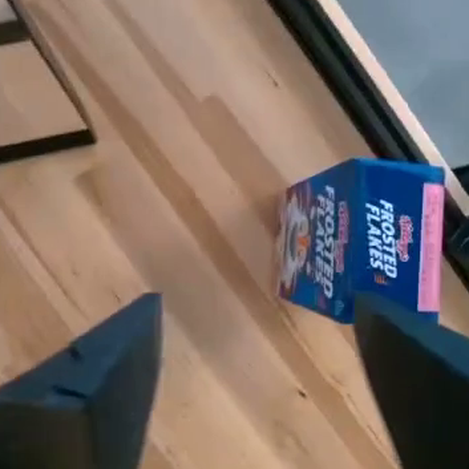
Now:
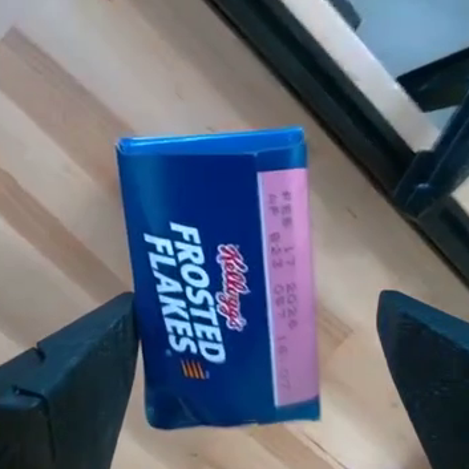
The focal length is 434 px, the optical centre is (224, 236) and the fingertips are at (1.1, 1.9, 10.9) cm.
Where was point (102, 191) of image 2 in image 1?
[249, 208]
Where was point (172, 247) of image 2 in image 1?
[379, 211]
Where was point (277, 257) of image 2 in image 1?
[427, 228]
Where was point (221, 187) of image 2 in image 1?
[404, 187]
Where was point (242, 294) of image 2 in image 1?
[409, 242]
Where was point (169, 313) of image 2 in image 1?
[372, 245]
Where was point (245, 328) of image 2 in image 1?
[408, 261]
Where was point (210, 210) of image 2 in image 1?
[398, 197]
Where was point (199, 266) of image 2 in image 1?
[391, 224]
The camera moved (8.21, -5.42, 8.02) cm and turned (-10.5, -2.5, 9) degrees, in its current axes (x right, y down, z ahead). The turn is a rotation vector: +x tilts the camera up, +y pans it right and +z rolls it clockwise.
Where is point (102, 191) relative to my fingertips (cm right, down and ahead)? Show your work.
Match in image 1: (249, 208)
Lens distortion: small
Corrected for the turn = (249, 208) rotated by (10.5, 2.5, -9) degrees = (258, 121)
Disparity in x = 258 - 102 = 156 px
Pixels from centre = 258 - 224 = 34 px
Depth = (focal length * move right - pixels from centre * move ahead) / disparity = (434 * 8.21 - 34 * 8.02) / 156 = (3563.14 - 272.68) / 156 = 3290.46 / 156 = 21.1 cm
Right of the camera = (x - centre x) * depth / focal length = (102 - 224) * 21.1 / 434 = -5.9 cm
Down from the camera = (y - centre y) * depth / focal length = (191 - 236) * 21.1 / 434 = -2.2 cm
Offset = (right, down, depth) - fingertips = (-5.9, -2.2, 21.1) - (1.1, 1.9, 10.9) = (-7.0, -4.1, 10.2) cm
Between the fingers? no
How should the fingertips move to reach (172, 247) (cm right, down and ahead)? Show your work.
Match in image 1: (379, 211)
Lens distortion: small
Corrected for the turn = (379, 211) rotated by (10.5, 2.5, -9) degrees = (394, 102)
Disparity in x = 394 - 172 = 222 px
Pixels from centre = 394 - 224 = 170 px
Depth = (focal length * move right - pixels from centre * move ahead) / disparity = (434 * 8.21 - 170 * 8.02) / 222 = (3563.14 - 1363.4) / 222 = 2199.74 / 222 = 9.9 cm
Right of the camera = (x - centre x) * depth / focal length = (172 - 224) * 9.9 / 434 = -1.2 cm
Down from the camera = (y - centre y) * depth / focal length = (247 - 236) * 9.9 / 434 = 0.3 cm
Offset = (right, down, depth) - fingertips = (-1.2, 0.3, 9.9) - (1.1, 1.9, 10.9) = (-2.3, -1.6, -1.0) cm
Between the fingers? no
